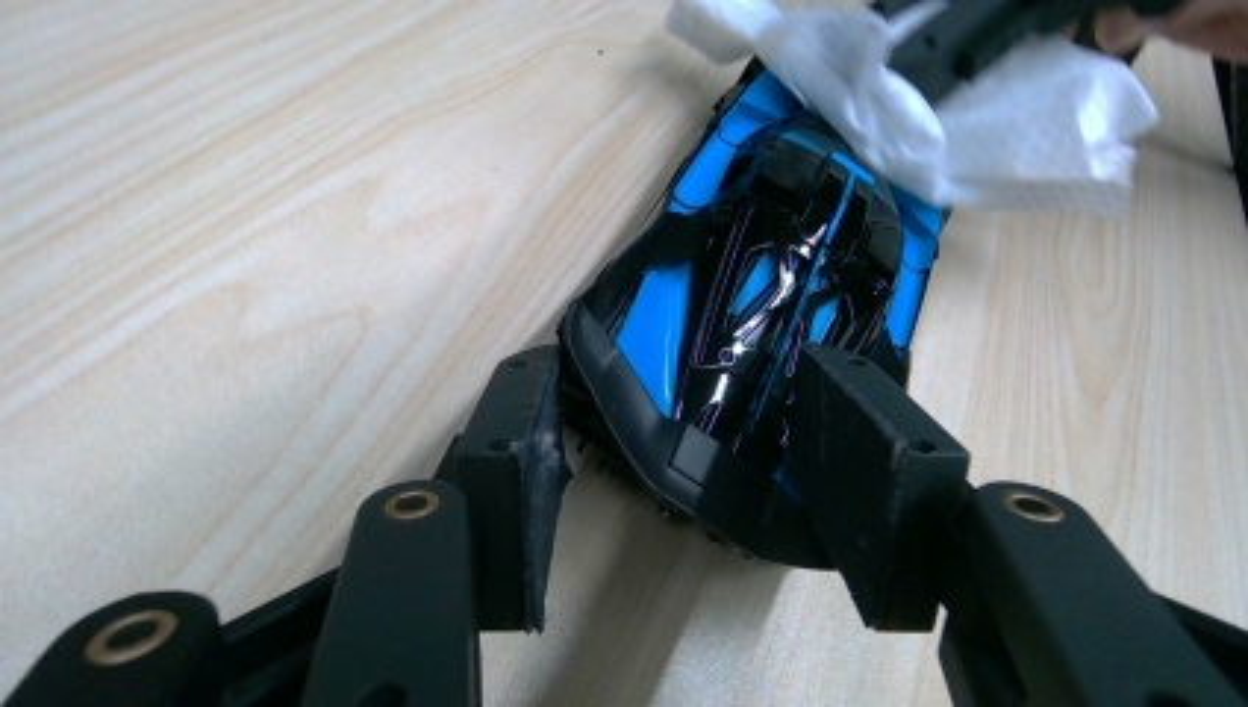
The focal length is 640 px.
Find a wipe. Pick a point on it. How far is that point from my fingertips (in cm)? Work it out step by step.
Where the fingertips would meet: pixel (681, 390), depth ≈ 11.2 cm
Wipe: pixel (1019, 145), depth ≈ 14.7 cm
Forward = object depth - fingertip depth = 14.7 - 11.2 = 3.5 cm
Right of the fingertips ≈ 8.2 cm
Down from the fingertips ≈ -5.5 cm
Total distance = √(forward² + right² + down²) = √(3.5² + 8.2² + (-5.5)²) = 10.5 cm
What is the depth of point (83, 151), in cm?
13.2
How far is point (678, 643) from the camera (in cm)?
11.2
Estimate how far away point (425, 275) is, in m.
0.14
